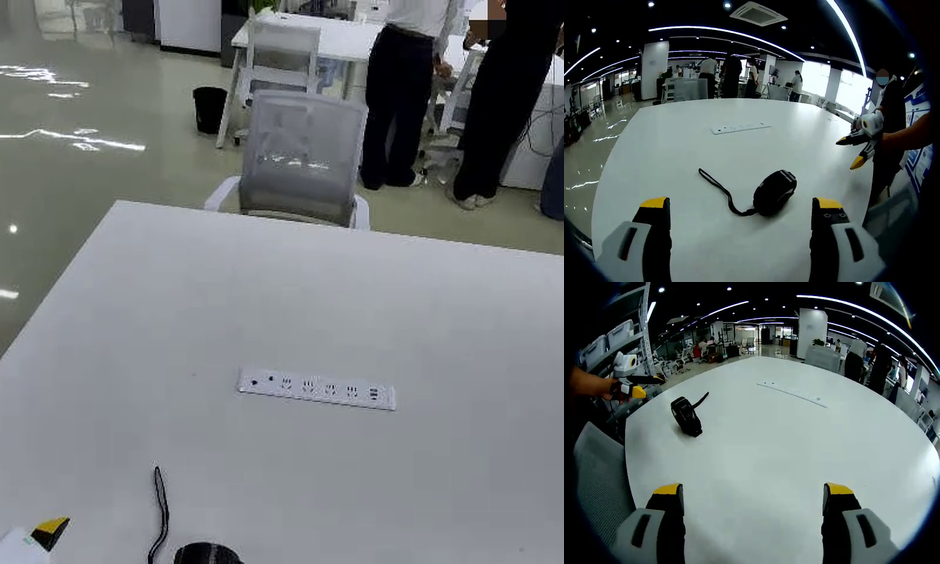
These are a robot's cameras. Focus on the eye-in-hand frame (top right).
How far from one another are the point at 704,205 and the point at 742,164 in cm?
16.0

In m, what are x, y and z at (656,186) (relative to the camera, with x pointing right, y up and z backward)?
(-0.210, -0.105, -0.216)

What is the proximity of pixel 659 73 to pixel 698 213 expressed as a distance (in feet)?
17.665

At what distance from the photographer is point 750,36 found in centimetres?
341.1

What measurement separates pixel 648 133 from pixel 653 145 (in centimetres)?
11.3

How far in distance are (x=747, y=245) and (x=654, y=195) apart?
21.3 centimetres

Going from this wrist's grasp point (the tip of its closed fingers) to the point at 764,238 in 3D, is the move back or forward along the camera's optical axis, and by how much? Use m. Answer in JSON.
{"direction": "forward", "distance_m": 0.054}

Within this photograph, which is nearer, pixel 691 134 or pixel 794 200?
pixel 794 200

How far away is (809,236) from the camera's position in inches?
6.51

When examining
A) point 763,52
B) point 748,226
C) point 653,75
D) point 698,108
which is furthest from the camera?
point 763,52

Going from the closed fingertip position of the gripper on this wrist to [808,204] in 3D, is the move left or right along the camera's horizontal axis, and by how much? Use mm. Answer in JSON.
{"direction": "right", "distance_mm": 142}

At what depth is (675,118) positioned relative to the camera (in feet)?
1.771

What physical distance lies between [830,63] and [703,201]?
254.72 inches

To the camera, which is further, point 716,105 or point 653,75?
point 653,75

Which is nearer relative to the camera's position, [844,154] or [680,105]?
[844,154]

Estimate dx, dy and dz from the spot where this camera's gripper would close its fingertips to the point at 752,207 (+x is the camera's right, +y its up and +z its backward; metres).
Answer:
(0.008, -0.075, -0.112)

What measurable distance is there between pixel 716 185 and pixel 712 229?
0.344 ft

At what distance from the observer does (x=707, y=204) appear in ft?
0.709

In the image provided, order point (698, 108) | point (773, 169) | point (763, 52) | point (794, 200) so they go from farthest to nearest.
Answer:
point (763, 52)
point (698, 108)
point (773, 169)
point (794, 200)

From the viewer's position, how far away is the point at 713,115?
2.060 ft

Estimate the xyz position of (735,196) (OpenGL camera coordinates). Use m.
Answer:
(-0.024, -0.117, -0.245)

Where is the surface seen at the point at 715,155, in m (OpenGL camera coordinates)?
(-0.090, -0.043, -0.351)

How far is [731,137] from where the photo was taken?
0.457 m

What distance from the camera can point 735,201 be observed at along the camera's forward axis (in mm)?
234

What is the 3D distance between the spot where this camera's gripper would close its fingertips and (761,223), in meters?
0.128

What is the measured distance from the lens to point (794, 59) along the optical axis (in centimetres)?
523.7

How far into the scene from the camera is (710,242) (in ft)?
0.489
